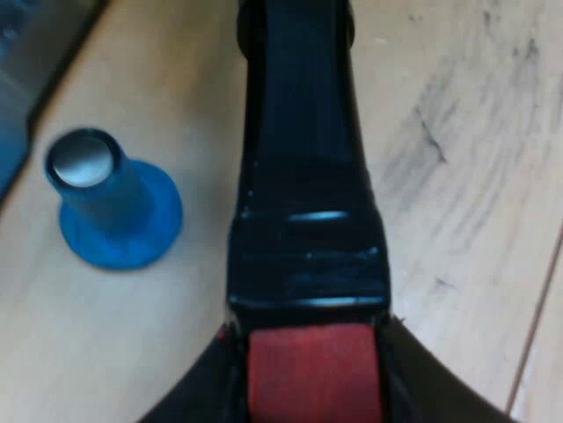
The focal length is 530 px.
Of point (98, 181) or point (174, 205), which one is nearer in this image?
point (98, 181)

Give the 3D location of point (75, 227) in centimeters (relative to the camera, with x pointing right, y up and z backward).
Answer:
(-8.8, -0.1, -22.3)

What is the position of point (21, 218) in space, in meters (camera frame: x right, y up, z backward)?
(-0.117, 0.003, -0.235)

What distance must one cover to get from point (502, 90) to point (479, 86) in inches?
0.46

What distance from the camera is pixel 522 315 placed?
0.24 m

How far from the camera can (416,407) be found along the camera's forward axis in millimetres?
76

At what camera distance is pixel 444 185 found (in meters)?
0.25

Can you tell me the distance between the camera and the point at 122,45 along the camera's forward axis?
262 millimetres

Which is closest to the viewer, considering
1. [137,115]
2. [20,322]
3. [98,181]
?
[98,181]

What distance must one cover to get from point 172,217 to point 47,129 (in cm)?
7.5

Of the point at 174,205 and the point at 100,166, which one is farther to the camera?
the point at 174,205

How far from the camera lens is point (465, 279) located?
0.797ft

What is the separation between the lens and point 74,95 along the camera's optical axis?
0.828 ft

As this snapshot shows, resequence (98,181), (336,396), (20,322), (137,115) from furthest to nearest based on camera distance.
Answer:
(137,115), (20,322), (98,181), (336,396)

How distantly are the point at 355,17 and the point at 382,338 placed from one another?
221 millimetres

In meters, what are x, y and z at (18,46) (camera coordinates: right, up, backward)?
(-0.104, 0.069, -0.206)

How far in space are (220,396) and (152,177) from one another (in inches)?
6.42

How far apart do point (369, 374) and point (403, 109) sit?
203 millimetres

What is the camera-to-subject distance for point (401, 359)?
0.09 meters

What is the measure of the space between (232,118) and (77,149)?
0.09 m

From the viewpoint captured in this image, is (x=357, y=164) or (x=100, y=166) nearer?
(x=357, y=164)

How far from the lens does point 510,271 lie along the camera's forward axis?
245 mm

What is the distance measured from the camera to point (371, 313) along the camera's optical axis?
0.08m
